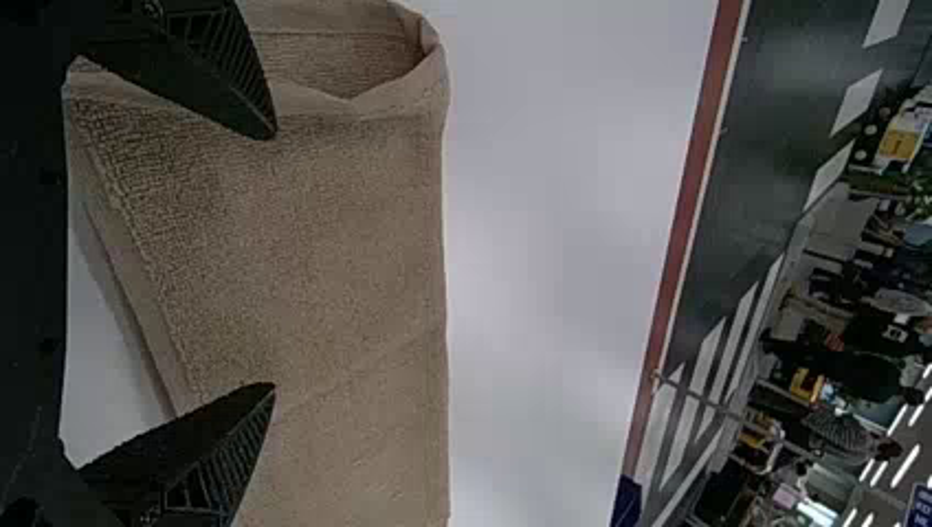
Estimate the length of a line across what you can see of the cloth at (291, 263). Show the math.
Actual span ~ 17.9 cm
Endpoints: (113, 263), (442, 263)
Apparent span = 442 - 113 = 329 px
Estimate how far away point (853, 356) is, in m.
5.77
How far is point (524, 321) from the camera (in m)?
0.42
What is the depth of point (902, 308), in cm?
559.1
